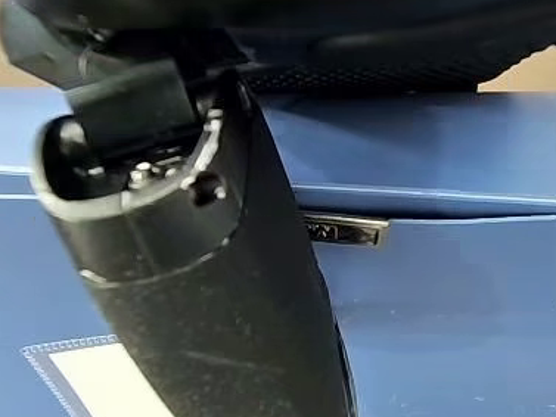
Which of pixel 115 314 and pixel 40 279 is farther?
pixel 40 279

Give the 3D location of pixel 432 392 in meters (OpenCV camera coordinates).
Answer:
(0.049, 0.058, 0.136)

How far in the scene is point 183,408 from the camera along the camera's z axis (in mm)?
80

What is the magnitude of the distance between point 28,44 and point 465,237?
87 millimetres

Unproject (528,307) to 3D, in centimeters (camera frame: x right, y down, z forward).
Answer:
(6.5, 2.6, 11.0)

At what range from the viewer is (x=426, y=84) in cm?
10.2

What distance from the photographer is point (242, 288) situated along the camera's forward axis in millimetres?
66

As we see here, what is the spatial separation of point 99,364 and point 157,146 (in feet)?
0.30

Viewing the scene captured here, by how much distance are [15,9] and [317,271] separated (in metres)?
0.06

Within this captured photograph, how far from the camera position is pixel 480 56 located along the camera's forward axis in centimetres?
7.1

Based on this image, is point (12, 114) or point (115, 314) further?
point (12, 114)

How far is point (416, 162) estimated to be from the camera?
0.314 feet

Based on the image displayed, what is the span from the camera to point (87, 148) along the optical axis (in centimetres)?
6.7

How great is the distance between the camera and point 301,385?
0.08 metres

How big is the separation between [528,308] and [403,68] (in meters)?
0.07

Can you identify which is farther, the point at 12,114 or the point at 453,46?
the point at 12,114

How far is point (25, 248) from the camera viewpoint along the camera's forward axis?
0.10 meters

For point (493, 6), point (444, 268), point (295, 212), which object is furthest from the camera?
point (444, 268)

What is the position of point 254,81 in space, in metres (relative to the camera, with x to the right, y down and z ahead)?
(-0.005, -0.025, 0.090)

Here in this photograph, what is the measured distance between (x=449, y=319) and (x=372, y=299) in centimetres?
2.2

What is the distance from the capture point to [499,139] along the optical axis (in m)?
0.10

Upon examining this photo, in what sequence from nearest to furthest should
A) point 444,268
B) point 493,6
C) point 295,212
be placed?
point 493,6 < point 295,212 < point 444,268

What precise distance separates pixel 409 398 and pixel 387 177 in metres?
0.08
